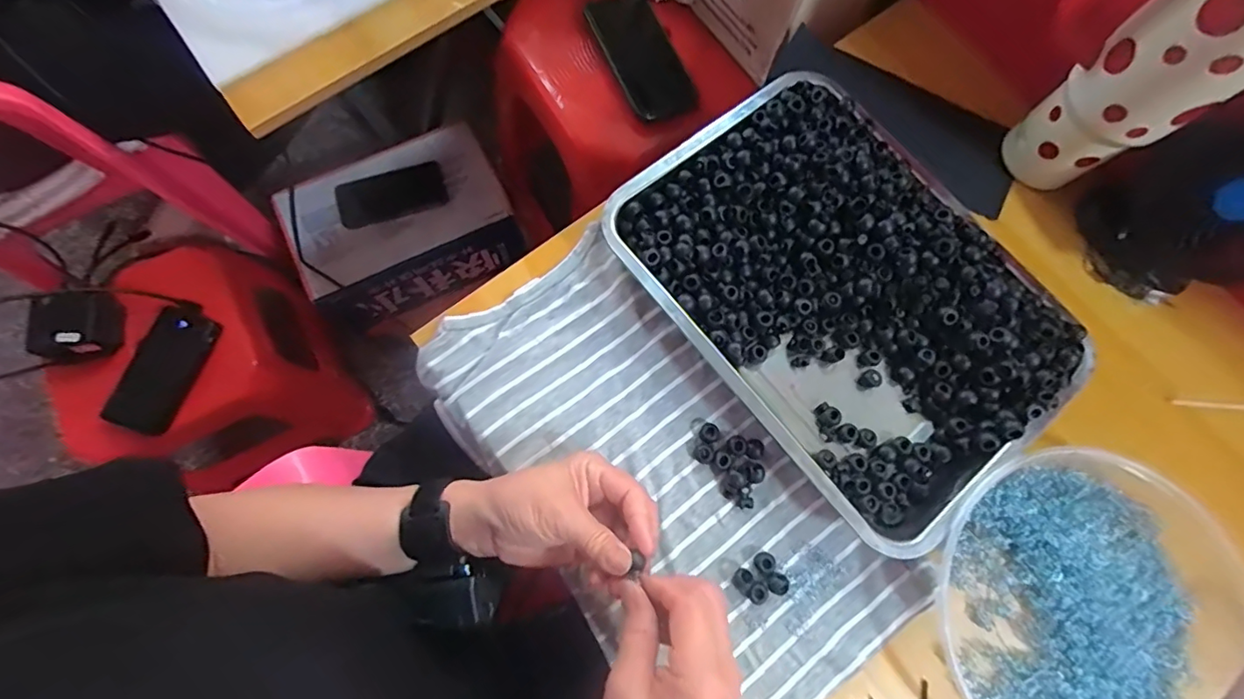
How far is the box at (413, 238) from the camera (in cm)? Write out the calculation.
Endpoints: (297, 271), (502, 188)
Actual span ≈ 36.6 cm
Span in the image = √((502 − 297)² + (271 − 188)²) = 221 px
Focal length ≈ 530 px
Distance from the camera = focal length × actual span ÷ span in the image = 530 × 36.6 ÷ 221 = 87.8 cm
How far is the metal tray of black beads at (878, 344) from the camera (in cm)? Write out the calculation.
Endpoints: (682, 142), (1000, 463)
Actual span ≈ 36.1 cm
Span in the image = √((1000 − 682)² + (463 − 142)²) = 452 px
Distance from the camera = focal length × actual span ÷ span in the image = 530 × 36.1 ÷ 452 = 42.3 cm
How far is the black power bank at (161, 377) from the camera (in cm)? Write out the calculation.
Endpoints: (198, 306), (129, 429)
Actual span ≈ 17.8 cm
Span in the image = √((198 − 129)² + (429 − 306)²) = 141 px
Distance from the camera = focal length × actual span ÷ span in the image = 530 × 17.8 ÷ 141 = 66.9 cm
